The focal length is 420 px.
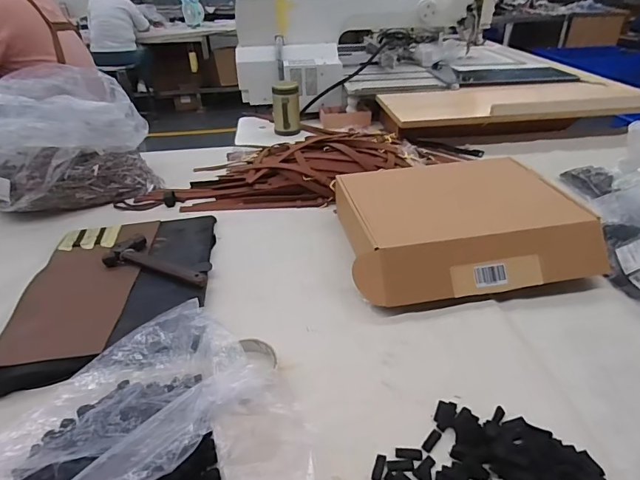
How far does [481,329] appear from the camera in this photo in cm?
57.3

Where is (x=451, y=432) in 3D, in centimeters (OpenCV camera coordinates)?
(13.8, 20.2, 44.6)

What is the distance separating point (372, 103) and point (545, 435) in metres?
1.198

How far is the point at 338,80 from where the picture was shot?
145.0 centimetres

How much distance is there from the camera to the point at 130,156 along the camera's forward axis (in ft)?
3.108

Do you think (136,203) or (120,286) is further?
(136,203)

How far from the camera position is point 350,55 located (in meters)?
1.750

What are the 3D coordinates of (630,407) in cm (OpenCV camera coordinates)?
(35.2, 18.9, 48.1)

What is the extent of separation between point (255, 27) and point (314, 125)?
44.7cm

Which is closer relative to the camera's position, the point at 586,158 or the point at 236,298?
the point at 236,298

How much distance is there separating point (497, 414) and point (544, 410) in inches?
2.06

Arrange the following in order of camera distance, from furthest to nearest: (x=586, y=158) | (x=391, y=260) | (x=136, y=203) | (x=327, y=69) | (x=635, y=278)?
1. (x=327, y=69)
2. (x=586, y=158)
3. (x=136, y=203)
4. (x=635, y=278)
5. (x=391, y=260)

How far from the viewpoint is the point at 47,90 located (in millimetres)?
902

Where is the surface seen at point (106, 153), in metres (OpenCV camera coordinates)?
(-0.454, -0.183, 0.904)

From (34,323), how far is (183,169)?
0.569 metres

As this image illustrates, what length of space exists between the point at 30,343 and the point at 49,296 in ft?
0.355

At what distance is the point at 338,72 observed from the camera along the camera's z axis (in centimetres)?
143.9

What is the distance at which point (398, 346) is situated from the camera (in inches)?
21.55

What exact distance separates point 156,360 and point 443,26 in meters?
1.589

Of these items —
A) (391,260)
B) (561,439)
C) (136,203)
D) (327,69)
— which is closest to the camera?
(561,439)

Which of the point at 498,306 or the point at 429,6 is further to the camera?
the point at 429,6

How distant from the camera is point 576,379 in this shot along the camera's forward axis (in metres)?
0.506

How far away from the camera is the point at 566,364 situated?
0.528m
